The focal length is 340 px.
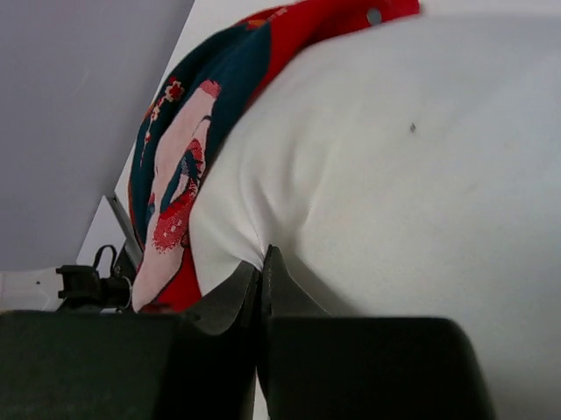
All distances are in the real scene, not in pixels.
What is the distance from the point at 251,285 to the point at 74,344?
0.069m

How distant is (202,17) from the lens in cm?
69.2

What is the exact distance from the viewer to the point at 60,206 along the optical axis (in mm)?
841

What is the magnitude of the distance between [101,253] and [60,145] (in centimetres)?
26.7

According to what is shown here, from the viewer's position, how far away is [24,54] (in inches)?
25.13

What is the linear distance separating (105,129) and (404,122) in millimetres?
770

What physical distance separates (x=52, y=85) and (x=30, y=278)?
0.392 m

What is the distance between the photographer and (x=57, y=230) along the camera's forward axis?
87.1 cm

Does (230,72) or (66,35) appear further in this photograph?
(66,35)

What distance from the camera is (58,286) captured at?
0.592 meters

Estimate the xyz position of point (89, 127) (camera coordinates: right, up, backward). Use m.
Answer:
(-0.435, 0.201, -0.776)

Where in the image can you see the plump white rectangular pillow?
[421,157]

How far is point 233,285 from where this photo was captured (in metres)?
0.098

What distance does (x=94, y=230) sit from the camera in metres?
0.890

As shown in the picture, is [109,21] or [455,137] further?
[109,21]

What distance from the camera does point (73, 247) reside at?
0.923 metres

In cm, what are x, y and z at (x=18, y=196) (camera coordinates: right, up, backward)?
(-59.7, 4.3, -77.3)

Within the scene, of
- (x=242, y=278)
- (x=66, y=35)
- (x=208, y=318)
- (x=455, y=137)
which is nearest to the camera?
(x=208, y=318)
